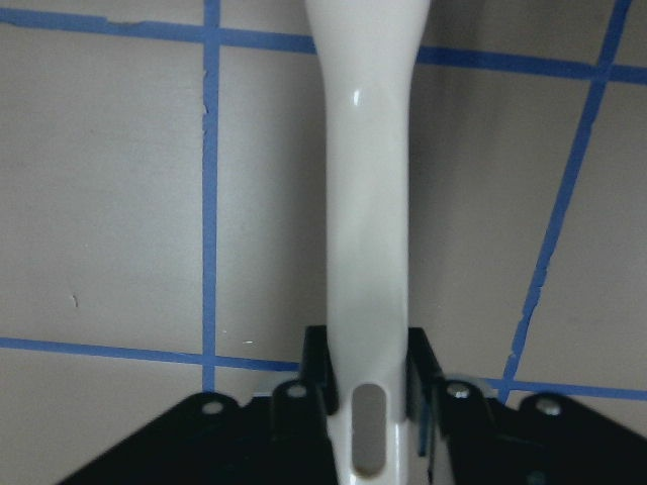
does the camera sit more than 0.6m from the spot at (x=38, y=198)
no
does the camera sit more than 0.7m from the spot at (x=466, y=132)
no
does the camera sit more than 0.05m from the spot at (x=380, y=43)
yes
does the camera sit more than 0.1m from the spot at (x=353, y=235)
yes
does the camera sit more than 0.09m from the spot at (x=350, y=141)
yes
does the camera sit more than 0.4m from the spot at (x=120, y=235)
no
